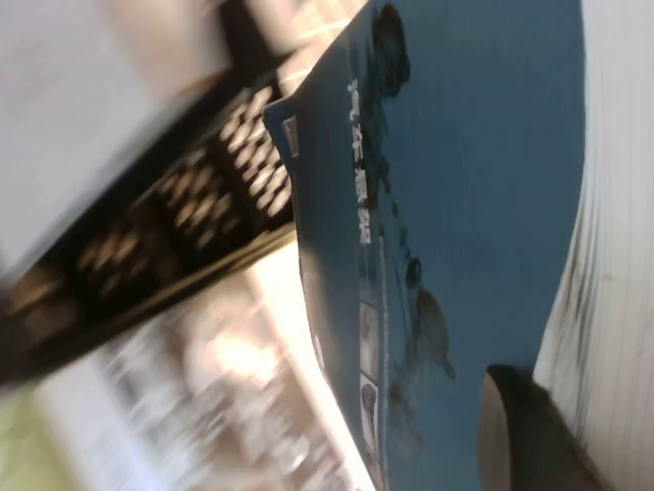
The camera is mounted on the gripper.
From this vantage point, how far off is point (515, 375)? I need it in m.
0.104 m

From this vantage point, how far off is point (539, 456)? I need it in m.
0.079 m

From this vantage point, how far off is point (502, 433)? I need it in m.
0.085 m

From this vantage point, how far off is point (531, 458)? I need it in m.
0.079 m

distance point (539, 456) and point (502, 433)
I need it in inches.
0.3 in

